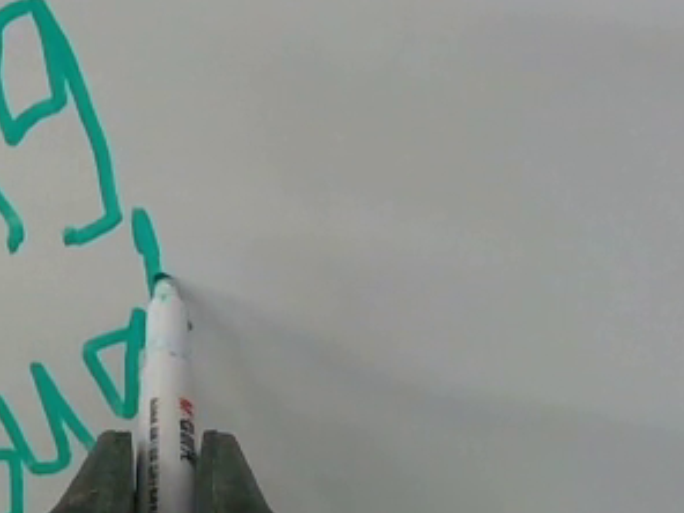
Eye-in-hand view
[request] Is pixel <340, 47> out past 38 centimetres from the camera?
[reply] No.
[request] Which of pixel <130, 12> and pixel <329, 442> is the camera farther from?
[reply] It's pixel <329, 442>.
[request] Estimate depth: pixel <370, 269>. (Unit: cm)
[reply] Roughly 19.6 centimetres from the viewpoint.
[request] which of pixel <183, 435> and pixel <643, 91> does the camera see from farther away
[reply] The farther one is pixel <643, 91>.
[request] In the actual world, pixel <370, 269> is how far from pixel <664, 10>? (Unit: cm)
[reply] Somewhere around 7.4 centimetres.
